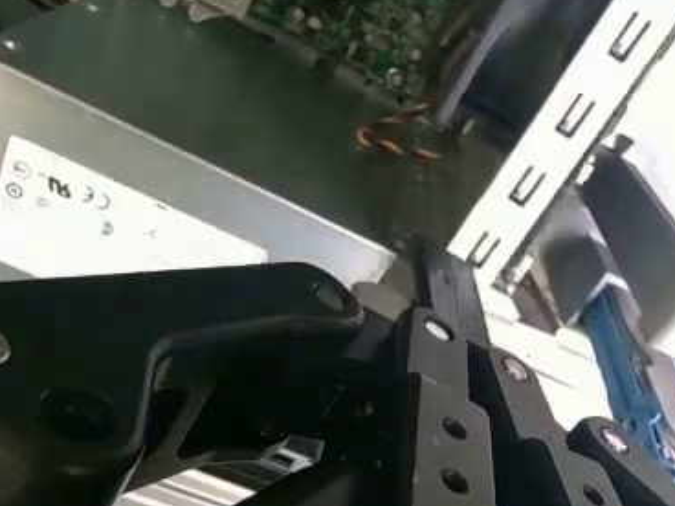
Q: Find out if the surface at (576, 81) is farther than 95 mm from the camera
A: Yes
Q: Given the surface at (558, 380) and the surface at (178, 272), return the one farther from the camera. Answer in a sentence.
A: It's the surface at (558, 380).
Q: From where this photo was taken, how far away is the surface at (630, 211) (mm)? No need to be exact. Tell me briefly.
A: About 317 mm from the camera.
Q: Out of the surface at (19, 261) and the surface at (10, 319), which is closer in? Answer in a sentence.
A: The nearer one is the surface at (10, 319).
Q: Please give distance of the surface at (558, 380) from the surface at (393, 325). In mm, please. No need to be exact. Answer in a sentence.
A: That's roughly 339 mm.
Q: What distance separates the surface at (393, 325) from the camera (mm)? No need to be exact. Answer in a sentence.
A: I'd estimate 122 mm.
